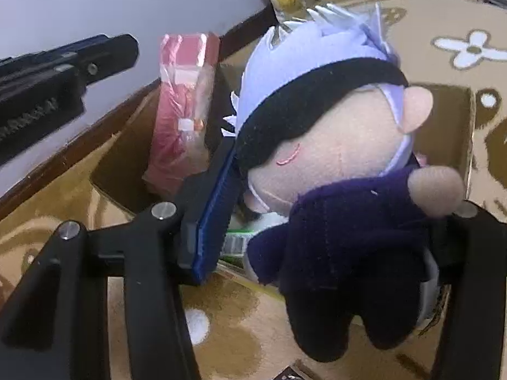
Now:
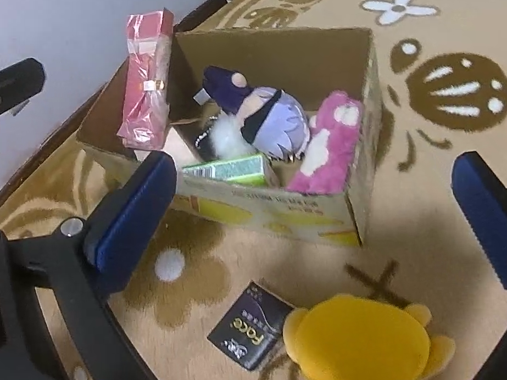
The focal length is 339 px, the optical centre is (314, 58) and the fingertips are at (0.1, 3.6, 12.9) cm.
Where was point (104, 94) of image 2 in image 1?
[128, 128]
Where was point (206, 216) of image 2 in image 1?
[238, 281]
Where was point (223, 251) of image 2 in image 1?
[256, 323]
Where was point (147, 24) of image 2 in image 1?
[187, 49]
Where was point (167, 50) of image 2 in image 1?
[210, 82]
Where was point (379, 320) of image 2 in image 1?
out of view
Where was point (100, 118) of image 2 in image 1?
[118, 161]
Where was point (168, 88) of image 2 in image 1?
[209, 129]
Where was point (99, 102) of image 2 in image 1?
[121, 139]
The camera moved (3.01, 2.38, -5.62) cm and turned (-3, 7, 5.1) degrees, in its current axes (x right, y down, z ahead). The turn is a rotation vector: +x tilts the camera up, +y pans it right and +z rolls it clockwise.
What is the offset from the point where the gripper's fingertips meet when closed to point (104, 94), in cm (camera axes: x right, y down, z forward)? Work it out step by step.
Same point in image 1: (128, 128)
Lens distortion: too large to triangulate
Estimated depth: about 27.7 cm
Right of the camera: about -20.0 cm
Down from the camera: about 3.4 cm
From the fingertips = (right, down, depth) - fingertips = (-20.0, 3.4, 27.7) - (0.1, 3.6, 12.9) = (-20.1, -0.2, 14.8) cm
If I closed now, would that point be between the fingertips? no
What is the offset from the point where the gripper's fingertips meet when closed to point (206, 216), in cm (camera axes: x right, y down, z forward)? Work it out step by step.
Same point in image 1: (238, 281)
Lens distortion: too large to triangulate
Estimated depth: about 27.1 cm
Right of the camera: about -9.8 cm
Down from the camera: about 14.3 cm
From the fingertips = (right, down, depth) - fingertips = (-9.8, 14.3, 27.1) - (0.1, 3.6, 12.9) = (-9.9, 10.7, 14.2) cm
If I closed now, would that point be between the fingertips? no
